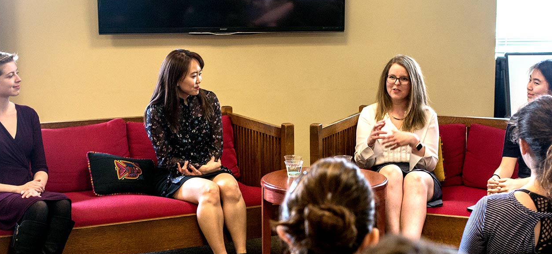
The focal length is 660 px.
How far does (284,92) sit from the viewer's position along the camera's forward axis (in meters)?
4.82

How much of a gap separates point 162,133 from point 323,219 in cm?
250

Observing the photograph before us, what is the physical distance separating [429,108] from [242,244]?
4.26 ft

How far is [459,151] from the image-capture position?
3.87 m

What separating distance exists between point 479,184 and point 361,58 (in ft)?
5.06

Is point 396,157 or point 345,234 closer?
point 345,234

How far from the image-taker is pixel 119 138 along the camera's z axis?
3.76 meters

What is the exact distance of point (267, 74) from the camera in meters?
4.76

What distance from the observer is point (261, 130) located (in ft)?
12.2

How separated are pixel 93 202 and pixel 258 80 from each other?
1.80 meters

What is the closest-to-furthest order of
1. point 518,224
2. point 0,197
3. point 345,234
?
point 345,234, point 518,224, point 0,197

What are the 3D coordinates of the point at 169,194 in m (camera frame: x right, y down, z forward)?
(-0.56, 0.35, 3.44)

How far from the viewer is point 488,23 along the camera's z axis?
5110mm

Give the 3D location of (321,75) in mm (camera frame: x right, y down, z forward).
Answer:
(340, -381, 4879)

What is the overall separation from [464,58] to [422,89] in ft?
5.22

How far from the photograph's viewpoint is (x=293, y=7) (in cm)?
469

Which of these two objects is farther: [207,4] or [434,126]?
[207,4]

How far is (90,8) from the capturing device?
170 inches

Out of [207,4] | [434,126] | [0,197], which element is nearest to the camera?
[0,197]

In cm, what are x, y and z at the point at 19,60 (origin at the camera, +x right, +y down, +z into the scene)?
(-163, -42, 422)

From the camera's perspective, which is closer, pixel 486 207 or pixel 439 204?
pixel 486 207

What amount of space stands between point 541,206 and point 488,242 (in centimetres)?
19

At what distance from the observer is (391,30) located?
496 centimetres
